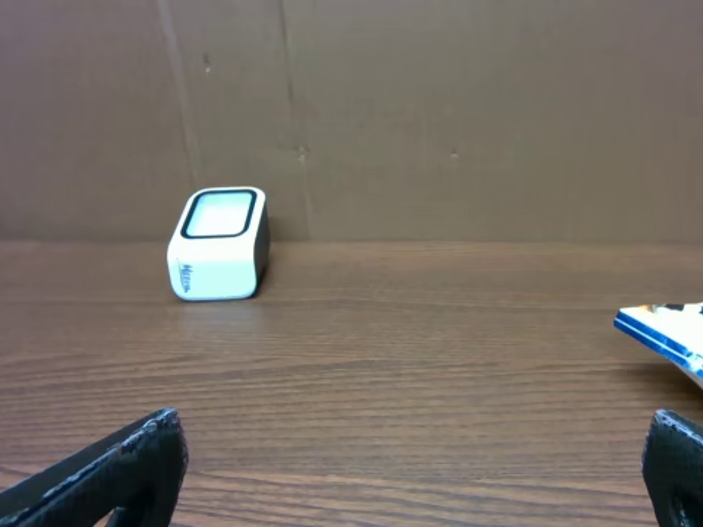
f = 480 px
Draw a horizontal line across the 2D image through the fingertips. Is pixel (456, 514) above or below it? below
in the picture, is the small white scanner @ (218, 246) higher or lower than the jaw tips higher
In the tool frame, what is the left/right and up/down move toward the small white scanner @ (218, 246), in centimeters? left: 20.3 cm, down: 11.9 cm
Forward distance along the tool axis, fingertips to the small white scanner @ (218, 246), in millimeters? 381 mm
